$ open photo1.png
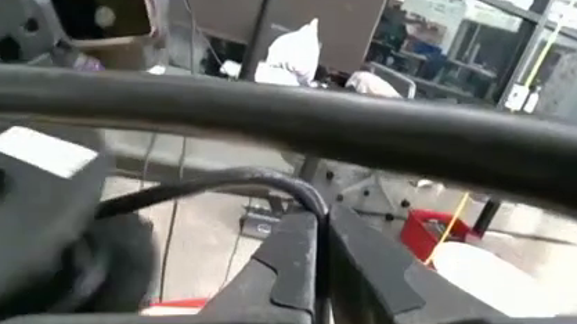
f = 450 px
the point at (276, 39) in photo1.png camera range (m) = 3.20
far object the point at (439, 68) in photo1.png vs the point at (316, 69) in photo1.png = point at (439, 68) in photo1.png
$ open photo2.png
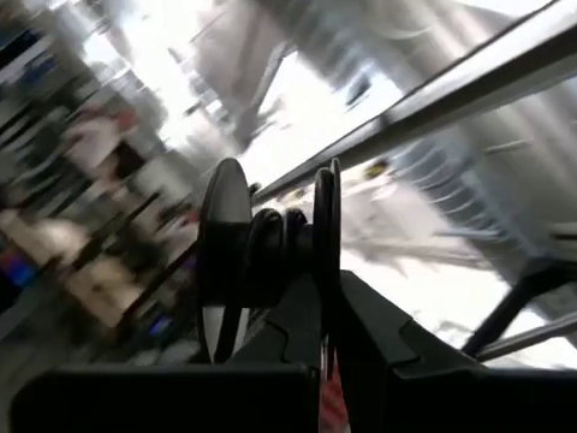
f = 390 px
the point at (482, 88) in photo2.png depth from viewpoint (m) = 1.34
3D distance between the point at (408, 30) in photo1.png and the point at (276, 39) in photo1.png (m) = 1.22
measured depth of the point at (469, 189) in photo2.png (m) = 2.82
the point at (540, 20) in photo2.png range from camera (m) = 1.06
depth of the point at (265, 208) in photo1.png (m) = 2.75
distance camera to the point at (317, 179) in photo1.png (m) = 3.58
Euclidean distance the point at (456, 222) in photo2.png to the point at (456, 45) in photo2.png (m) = 1.37
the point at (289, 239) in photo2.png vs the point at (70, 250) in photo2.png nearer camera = point at (289, 239) in photo2.png
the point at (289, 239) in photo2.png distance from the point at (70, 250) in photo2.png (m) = 2.59
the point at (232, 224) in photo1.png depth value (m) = 2.54
